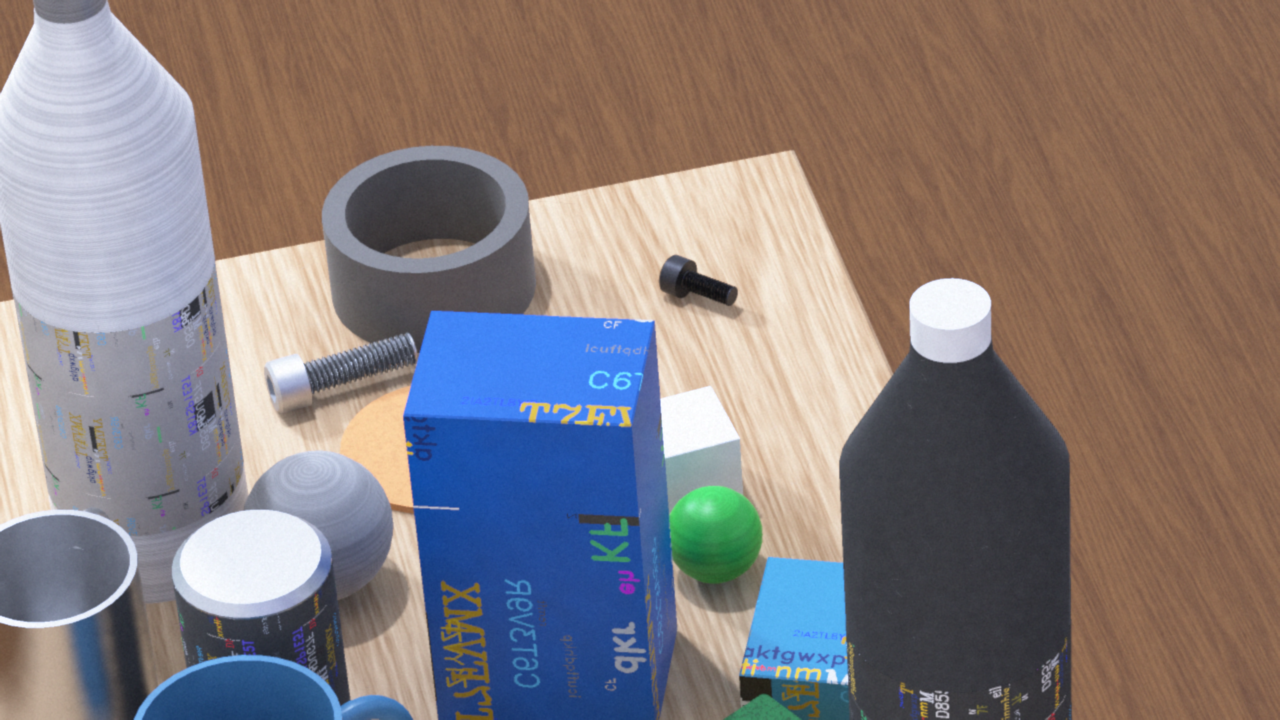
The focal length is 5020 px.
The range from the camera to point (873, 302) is 3.45 meters.
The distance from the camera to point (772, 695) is 2.13 meters.
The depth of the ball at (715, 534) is 2.19 meters.
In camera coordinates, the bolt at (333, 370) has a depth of 2.32 meters.
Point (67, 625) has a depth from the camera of 2.05 meters.
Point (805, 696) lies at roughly 2.13 meters from the camera.
